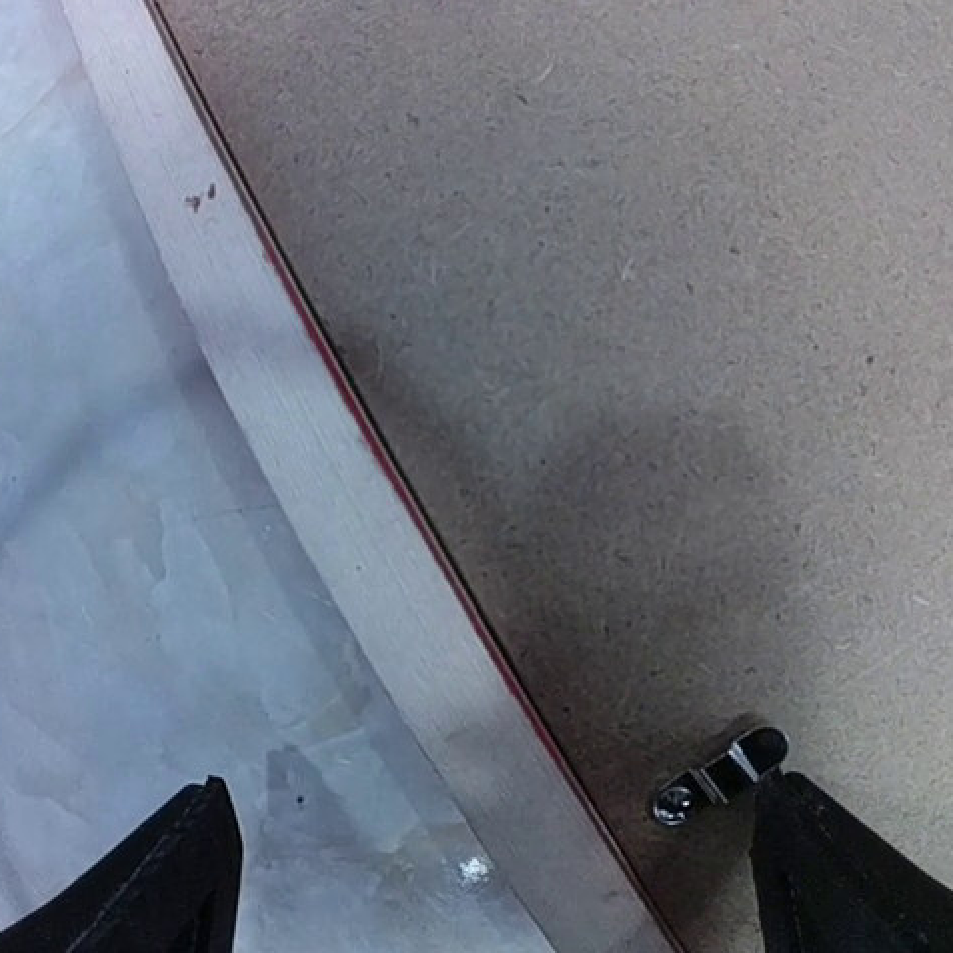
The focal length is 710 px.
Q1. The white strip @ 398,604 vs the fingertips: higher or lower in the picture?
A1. higher

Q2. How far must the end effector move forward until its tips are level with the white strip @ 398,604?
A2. approximately 1.3 cm

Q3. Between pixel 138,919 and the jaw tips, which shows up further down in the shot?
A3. pixel 138,919

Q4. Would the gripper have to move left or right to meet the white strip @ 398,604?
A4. left

